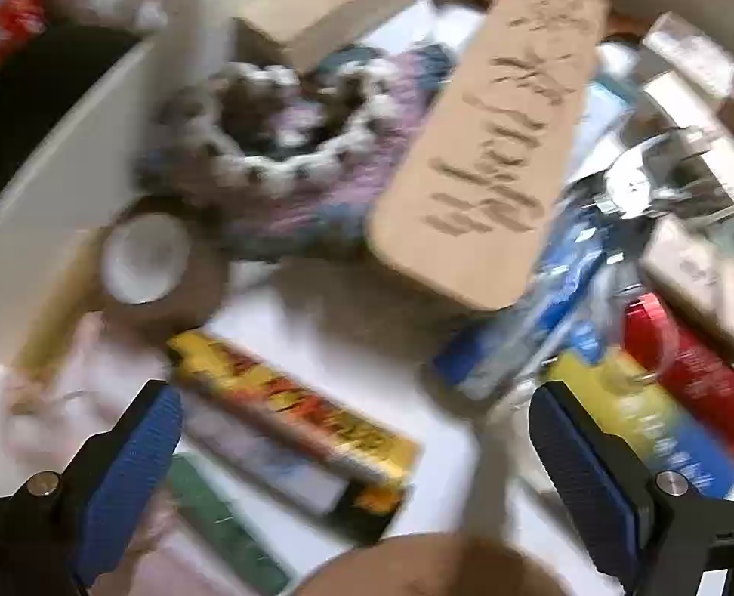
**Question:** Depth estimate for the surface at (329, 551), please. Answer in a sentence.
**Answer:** The surface at (329, 551) sits 11.3 centimetres from the camera.

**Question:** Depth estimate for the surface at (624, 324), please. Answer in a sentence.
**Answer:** The surface at (624, 324) sits 11.6 centimetres from the camera.

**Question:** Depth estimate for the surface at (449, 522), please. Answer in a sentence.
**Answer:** The surface at (449, 522) sits 11.3 centimetres from the camera.

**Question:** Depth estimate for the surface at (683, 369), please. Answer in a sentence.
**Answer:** The surface at (683, 369) sits 11.2 centimetres from the camera.

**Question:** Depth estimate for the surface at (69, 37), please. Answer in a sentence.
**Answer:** The surface at (69, 37) sits 15.6 centimetres from the camera.

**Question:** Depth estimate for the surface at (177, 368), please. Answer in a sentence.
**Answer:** The surface at (177, 368) sits 12.1 centimetres from the camera.

